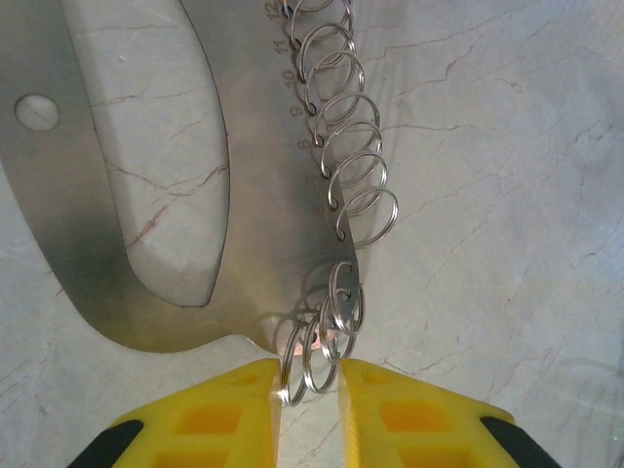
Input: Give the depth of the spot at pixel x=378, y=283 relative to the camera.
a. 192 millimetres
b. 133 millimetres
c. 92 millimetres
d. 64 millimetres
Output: b
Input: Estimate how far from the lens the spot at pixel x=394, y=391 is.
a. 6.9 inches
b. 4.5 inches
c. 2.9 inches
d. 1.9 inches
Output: c
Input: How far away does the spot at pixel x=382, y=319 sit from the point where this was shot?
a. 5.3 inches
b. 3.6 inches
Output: a
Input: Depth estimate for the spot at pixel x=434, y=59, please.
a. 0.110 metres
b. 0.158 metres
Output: b
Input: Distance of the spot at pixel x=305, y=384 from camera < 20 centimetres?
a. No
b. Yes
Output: b
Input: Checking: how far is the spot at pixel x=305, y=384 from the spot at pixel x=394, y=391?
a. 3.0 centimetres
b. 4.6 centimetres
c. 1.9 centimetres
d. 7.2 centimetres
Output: b
